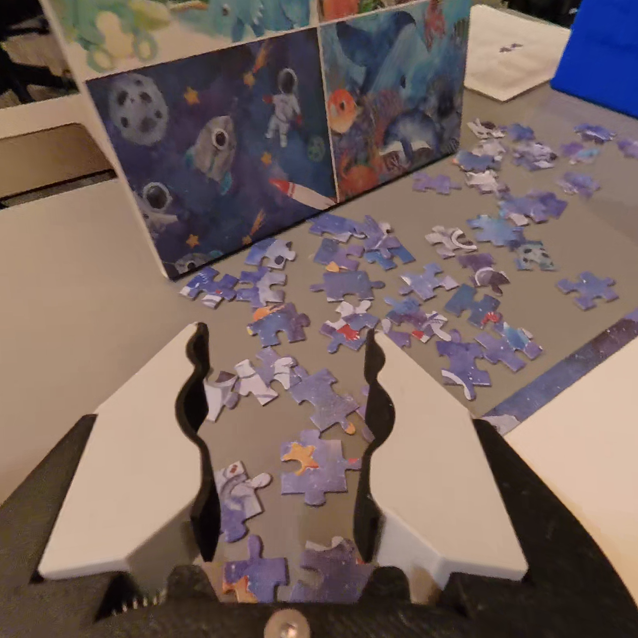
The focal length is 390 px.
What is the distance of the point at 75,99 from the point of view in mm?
432

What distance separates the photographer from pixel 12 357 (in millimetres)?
212

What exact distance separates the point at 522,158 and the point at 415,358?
272 mm

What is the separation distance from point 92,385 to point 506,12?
32.31 inches

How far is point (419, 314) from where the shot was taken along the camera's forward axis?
25.9 cm

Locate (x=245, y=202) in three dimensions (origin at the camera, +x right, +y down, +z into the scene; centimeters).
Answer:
(-5.2, -7.7, 27.7)

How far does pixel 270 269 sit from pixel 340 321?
2.59 inches

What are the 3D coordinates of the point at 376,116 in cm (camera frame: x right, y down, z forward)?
(4.2, -15.1, 32.6)

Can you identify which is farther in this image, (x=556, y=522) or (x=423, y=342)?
(x=423, y=342)

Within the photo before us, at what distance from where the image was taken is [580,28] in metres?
0.469

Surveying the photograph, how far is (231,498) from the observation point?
170 millimetres

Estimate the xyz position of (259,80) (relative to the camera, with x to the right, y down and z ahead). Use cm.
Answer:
(-3.8, -14.2, 25.9)

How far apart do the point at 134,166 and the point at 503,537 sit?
0.799 ft

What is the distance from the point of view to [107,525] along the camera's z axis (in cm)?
6.1

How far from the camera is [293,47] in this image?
0.873 feet

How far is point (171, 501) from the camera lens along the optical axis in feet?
0.216

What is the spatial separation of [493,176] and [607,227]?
0.099m

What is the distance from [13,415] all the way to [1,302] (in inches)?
3.52

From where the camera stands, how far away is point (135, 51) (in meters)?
0.212

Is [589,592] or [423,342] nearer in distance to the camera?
[589,592]
